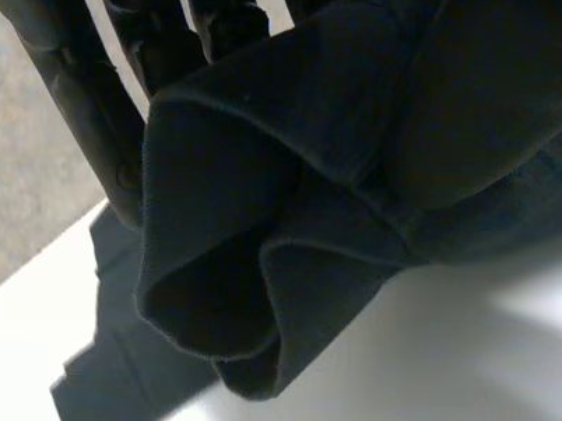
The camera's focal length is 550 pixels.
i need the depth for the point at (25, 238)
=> About 53.6cm from the camera.
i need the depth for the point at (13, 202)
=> About 52.7cm from the camera.
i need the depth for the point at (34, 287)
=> About 47.4cm from the camera.
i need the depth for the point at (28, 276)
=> About 50.2cm from the camera.
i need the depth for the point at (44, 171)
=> About 53.5cm from the camera.
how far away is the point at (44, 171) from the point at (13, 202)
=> About 4.0cm, straight-line.
